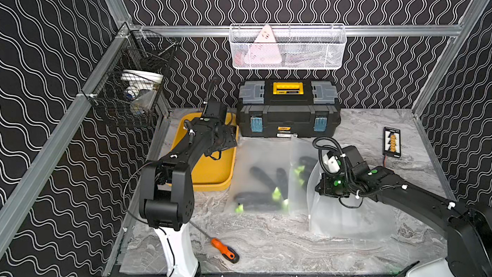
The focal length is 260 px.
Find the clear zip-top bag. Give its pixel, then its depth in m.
(259, 184), 0.975 m
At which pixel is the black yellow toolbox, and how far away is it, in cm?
(279, 109), 99.9 cm
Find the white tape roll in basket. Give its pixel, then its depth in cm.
(136, 80), 80.8 cm
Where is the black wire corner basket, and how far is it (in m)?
(129, 82), 0.903 m
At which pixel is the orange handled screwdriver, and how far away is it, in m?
(227, 252), 0.808 m
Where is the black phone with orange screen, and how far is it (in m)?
(391, 136), 1.109 m
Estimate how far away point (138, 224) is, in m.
0.895
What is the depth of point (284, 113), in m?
0.996
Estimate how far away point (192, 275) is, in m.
0.647
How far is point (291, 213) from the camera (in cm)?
87.8
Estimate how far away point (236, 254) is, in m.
0.819
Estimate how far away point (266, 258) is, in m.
0.827
